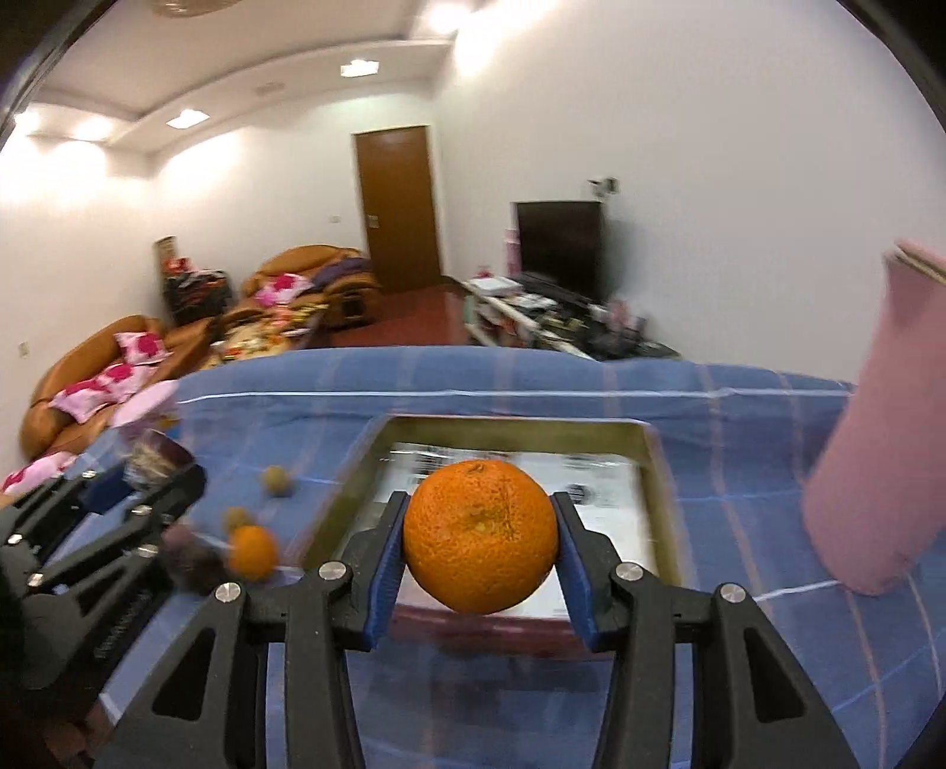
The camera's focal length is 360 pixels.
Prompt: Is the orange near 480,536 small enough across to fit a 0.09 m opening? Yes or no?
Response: yes

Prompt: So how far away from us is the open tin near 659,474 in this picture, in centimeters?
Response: Estimated at 19.2 cm.

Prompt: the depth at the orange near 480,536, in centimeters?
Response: It's about 8.7 cm away.

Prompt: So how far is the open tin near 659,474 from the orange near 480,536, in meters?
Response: Around 0.149 m.

